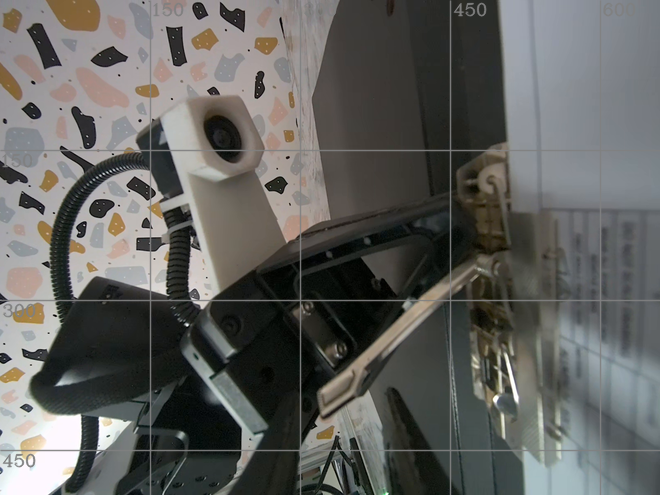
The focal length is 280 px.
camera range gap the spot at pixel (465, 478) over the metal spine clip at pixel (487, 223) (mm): 45
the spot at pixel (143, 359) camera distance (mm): 147
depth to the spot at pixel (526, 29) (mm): 62
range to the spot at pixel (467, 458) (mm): 123
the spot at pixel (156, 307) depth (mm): 163
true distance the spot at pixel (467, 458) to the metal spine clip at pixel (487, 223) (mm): 105
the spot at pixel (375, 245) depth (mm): 96
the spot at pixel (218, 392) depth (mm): 108
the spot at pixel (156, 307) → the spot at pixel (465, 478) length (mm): 179
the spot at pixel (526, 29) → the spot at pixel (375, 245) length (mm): 65
